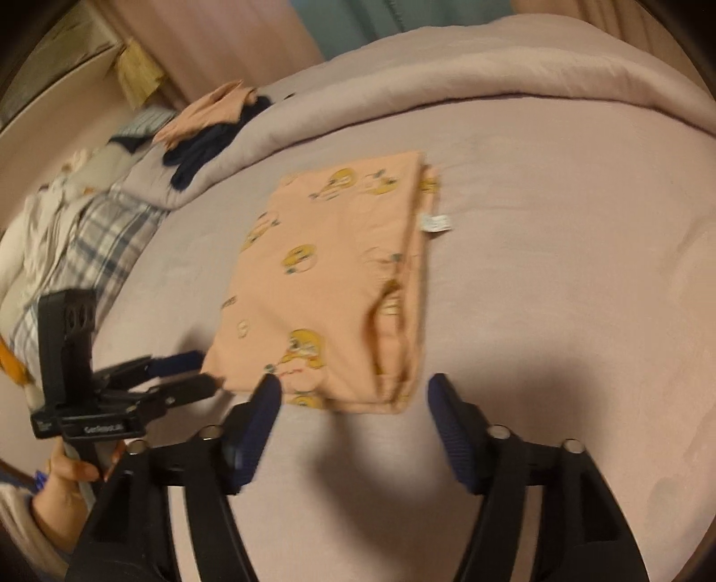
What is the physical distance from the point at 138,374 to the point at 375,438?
8.14 inches

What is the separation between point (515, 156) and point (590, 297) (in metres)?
0.15

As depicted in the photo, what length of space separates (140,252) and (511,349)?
0.83 meters

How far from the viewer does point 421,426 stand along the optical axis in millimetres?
116

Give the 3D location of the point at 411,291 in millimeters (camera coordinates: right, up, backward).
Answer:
(31, 8, -156)

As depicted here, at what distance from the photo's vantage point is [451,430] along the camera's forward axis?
80 mm

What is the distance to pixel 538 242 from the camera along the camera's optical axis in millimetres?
137

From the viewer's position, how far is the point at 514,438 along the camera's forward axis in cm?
6.5

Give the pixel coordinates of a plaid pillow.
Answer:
(98, 241)

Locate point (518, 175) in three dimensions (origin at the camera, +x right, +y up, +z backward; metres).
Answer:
(0.125, 0.101, -0.172)

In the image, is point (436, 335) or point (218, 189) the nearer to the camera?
point (436, 335)

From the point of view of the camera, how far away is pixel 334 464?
0.396 ft

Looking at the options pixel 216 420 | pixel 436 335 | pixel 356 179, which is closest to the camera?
pixel 436 335

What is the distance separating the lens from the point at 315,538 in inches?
3.88

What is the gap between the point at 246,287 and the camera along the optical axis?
0.678 feet

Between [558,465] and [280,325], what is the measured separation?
0.17 meters

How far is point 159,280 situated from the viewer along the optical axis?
1.271 ft

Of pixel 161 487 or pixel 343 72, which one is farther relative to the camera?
pixel 343 72
